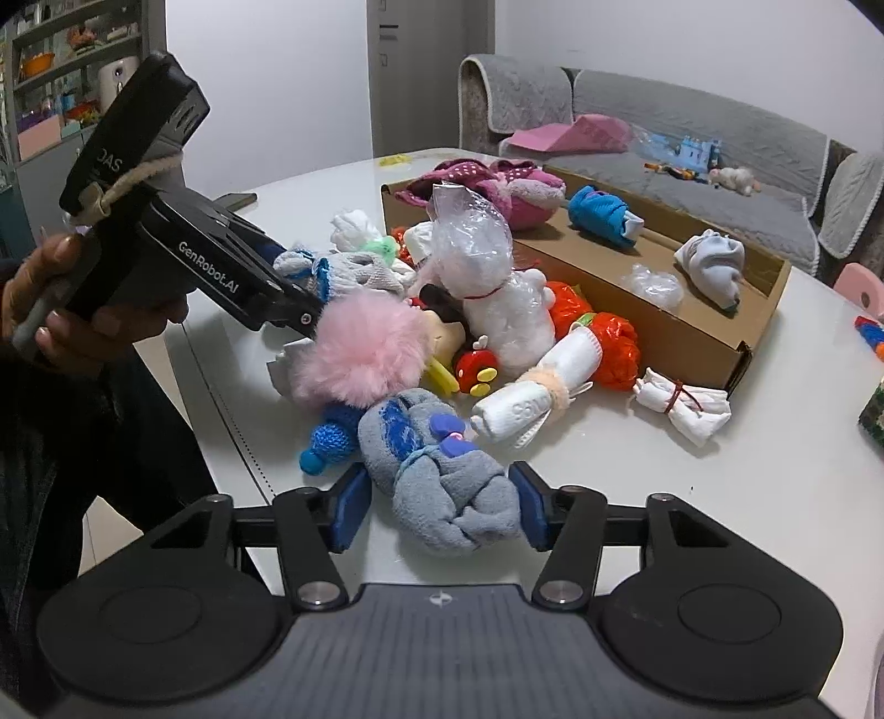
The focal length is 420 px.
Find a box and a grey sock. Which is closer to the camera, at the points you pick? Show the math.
Box: pixel (698, 345), depth ~ 18.3 cm
Grey sock: pixel (452, 495), depth ~ 11.9 cm
Comparison: 11.9 < 18.3
Closer to the camera: grey sock
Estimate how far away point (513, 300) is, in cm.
18.7
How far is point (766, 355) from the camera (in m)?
0.239
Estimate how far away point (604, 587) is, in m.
0.128
